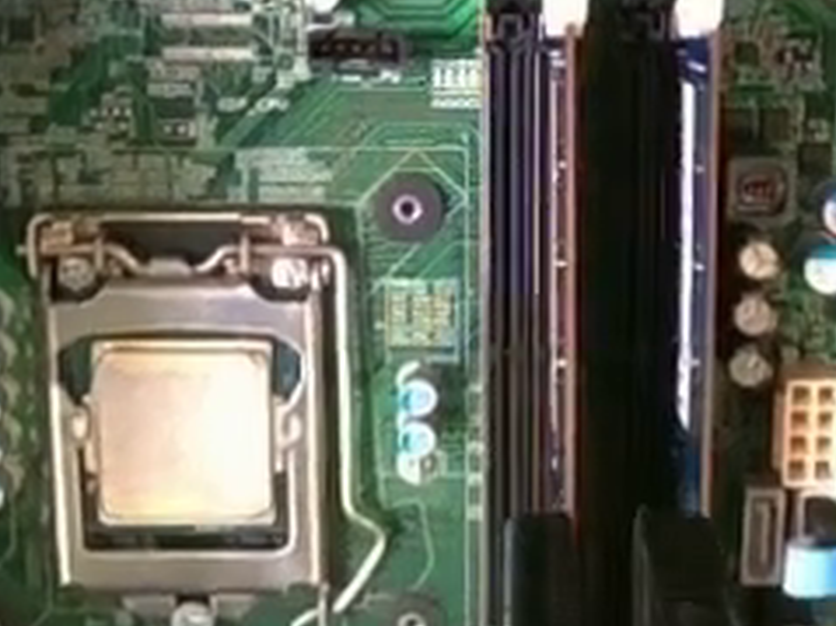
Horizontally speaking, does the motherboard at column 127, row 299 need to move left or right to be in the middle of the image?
right
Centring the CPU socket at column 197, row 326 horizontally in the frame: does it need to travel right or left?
right
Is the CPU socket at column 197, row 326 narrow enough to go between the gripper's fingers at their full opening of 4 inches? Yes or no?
yes
